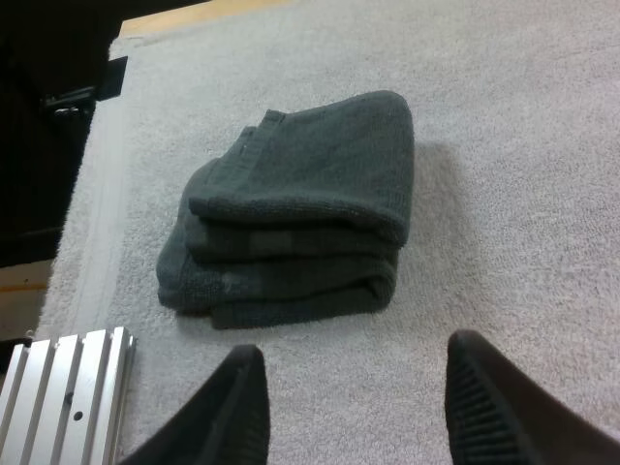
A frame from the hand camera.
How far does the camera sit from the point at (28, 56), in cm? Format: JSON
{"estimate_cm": 94.0}

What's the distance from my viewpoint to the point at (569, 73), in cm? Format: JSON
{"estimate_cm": 47.7}

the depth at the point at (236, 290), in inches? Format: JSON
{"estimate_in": 14.9}

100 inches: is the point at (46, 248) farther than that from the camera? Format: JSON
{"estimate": false}

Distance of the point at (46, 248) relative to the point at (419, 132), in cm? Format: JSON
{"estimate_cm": 123.1}

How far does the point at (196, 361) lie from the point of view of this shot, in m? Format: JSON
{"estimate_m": 0.369}

